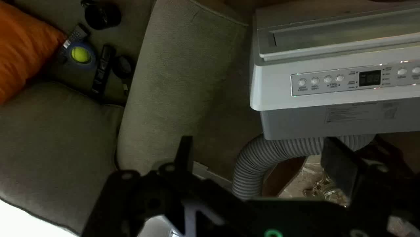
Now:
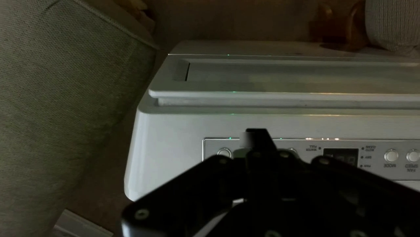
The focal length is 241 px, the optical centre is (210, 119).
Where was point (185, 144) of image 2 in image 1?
[281, 79]
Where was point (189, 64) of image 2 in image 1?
[273, 34]
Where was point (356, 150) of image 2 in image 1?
[379, 70]
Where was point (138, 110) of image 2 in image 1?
[255, 65]
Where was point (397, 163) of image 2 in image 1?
[406, 75]
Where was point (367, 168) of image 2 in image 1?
[387, 80]
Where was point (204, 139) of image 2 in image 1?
[291, 75]
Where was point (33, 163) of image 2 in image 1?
[188, 105]
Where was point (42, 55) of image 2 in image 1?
[192, 43]
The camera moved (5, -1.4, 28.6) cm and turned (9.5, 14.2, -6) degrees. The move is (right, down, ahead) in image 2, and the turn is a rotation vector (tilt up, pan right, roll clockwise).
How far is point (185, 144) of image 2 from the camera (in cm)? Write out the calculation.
Same point in image 1: (281, 79)
Lens distortion: small
With the camera's turn undone = (281, 79) rotated by (-9.5, -14.2, 6) degrees = (220, 124)
Parallax in x = 220 - 185 = 35 px
Pixels from centre = 220 - 210 = 10 px
Depth = (focal length × move right - pixels from centre × move ahead) / parallax = (241 × 5 - 10 × 28.6) / 35 = (1205 - 286) / 35 = 919 / 35 = 26.3 cm
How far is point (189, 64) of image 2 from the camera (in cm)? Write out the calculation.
Same point in image 1: (273, 34)
Lens distortion: small
With the camera's turn undone = (273, 34) rotated by (-9.5, -14.2, 6) degrees = (216, 82)
Parallax in x = 216 - 189 = 27 px
Pixels from centre = 216 - 210 = 6 px
Depth = (focal length × move right - pixels from centre × move ahead) / parallax = (241 × 5 - 6 × 28.6) / 27 = (1205 - 171.6) / 27 = 1033.4 / 27 = 38.3 cm
